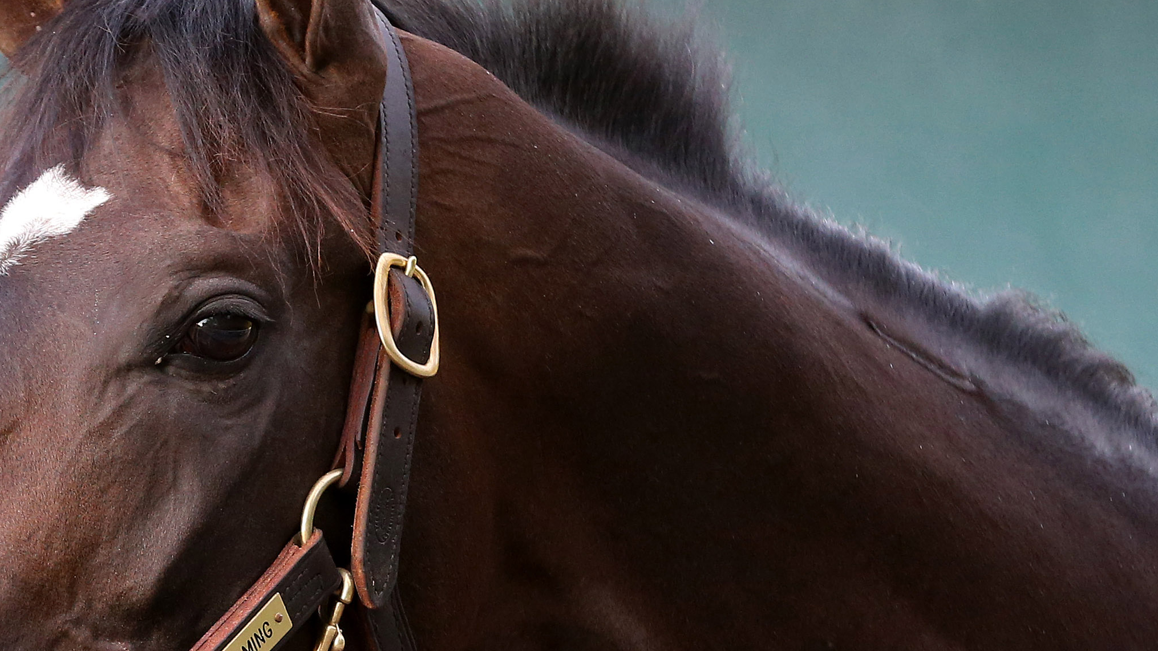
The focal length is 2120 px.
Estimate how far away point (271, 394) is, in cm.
100.2
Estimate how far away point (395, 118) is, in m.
1.046
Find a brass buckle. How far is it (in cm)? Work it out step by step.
Location: (387, 312)
Endpoints: (389, 253), (420, 376)
Apparent size = √((420 − 389)² + (376 − 253)²) = 127 px
Real size ≈ 6.2 cm
Depth = focal length × real size ÷ apparent size = 2120 × 6.2 ÷ 127 = 103.5 cm
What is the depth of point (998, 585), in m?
1.137
